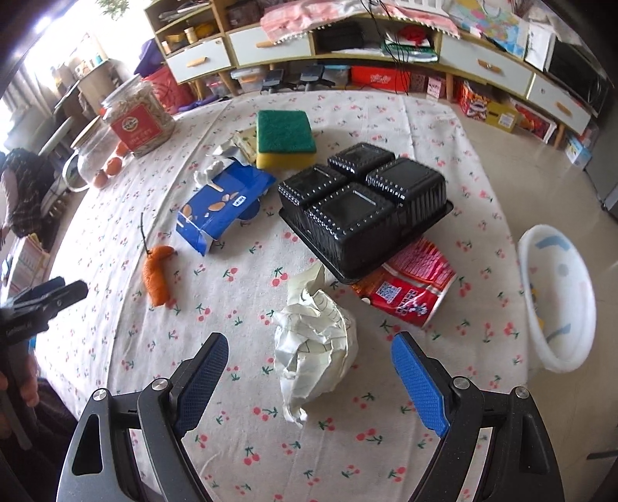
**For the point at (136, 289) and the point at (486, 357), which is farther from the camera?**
the point at (136, 289)

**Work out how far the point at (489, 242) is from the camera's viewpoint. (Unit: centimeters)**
18 cm

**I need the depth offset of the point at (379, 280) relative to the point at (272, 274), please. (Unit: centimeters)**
-4 cm

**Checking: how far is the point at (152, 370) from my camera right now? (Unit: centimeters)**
17 cm

